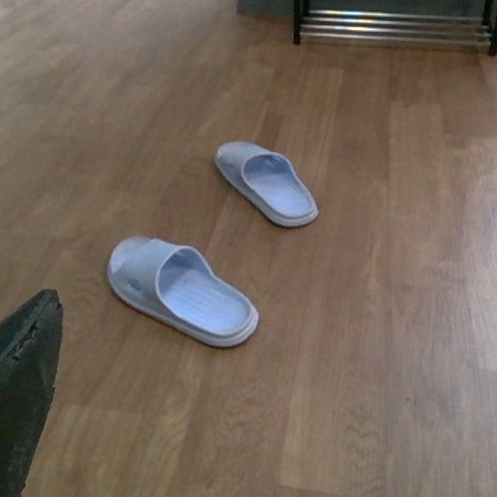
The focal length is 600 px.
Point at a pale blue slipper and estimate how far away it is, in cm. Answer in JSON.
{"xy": [163, 279], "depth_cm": 80.4}
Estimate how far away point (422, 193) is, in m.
1.029
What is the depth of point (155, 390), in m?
0.702
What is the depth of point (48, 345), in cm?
9.2
